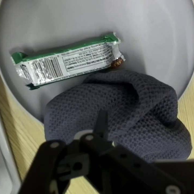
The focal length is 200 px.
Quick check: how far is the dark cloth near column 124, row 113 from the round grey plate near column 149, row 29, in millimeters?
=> 127
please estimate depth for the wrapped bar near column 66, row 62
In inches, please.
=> 9.7
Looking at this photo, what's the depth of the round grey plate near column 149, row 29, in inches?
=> 10.2
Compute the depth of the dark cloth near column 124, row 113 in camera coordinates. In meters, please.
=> 0.207
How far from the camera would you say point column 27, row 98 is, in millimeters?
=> 287
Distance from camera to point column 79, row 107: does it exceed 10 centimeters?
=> yep
